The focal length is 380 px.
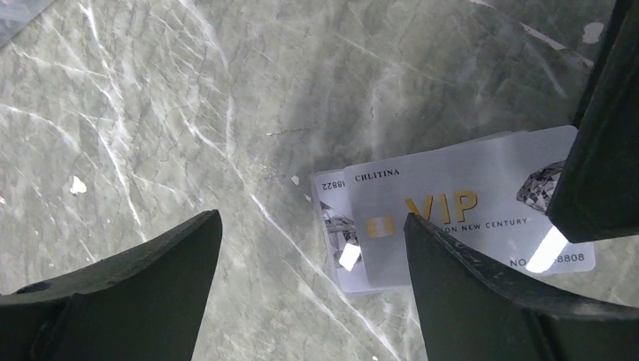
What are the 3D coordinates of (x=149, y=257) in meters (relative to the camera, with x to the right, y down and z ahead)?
(-0.042, 0.019, 0.096)

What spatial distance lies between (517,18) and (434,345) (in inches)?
4.61

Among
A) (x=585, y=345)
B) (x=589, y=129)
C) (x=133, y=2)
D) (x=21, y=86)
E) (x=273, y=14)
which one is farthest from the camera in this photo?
(x=21, y=86)

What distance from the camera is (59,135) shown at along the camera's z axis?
0.219 m

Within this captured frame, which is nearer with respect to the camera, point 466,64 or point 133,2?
point 466,64

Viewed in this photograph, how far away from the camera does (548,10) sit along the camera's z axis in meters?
0.133

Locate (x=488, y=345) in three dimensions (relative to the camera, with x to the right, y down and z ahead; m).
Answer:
(0.033, 0.032, 0.073)

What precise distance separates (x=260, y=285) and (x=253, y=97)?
95 mm

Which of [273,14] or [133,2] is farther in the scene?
[133,2]

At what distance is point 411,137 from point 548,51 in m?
0.058

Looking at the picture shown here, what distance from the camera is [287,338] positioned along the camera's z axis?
7.88 inches

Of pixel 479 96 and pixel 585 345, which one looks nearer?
pixel 585 345

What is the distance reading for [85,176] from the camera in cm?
22.0

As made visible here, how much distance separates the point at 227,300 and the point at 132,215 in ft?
0.234

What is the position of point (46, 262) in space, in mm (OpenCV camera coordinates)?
(-175, 52, 247)

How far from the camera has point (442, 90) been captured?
15.0 centimetres

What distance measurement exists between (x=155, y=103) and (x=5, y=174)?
12.8 cm

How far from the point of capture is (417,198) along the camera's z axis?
5.92 inches

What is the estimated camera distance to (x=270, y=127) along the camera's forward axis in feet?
0.581

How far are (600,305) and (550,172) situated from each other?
7.7cm

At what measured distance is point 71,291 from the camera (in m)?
0.072

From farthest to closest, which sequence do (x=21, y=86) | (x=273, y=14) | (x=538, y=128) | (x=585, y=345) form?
(x=21, y=86)
(x=273, y=14)
(x=538, y=128)
(x=585, y=345)

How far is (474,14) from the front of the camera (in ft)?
0.460
